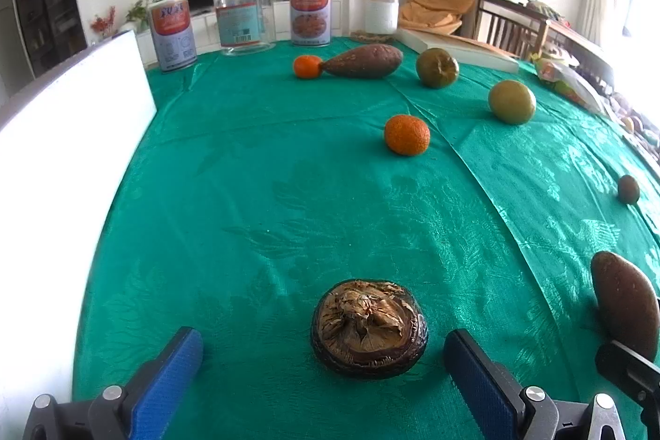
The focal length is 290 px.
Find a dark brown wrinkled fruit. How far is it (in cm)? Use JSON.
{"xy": [369, 334], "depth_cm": 9.3}
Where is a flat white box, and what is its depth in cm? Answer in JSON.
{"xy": [461, 51], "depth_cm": 34.6}
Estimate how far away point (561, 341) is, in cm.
10.7
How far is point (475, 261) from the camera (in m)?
0.14
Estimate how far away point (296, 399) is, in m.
0.10
